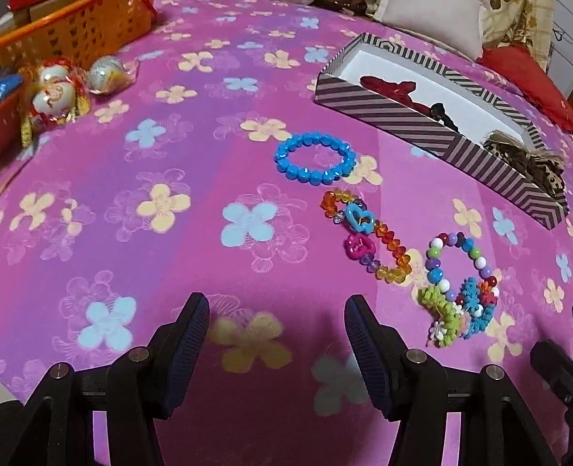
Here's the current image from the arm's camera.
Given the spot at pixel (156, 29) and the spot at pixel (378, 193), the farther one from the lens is the spot at pixel (156, 29).
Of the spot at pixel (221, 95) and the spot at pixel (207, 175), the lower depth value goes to the spot at pixel (207, 175).
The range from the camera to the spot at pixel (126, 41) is 35 cm.
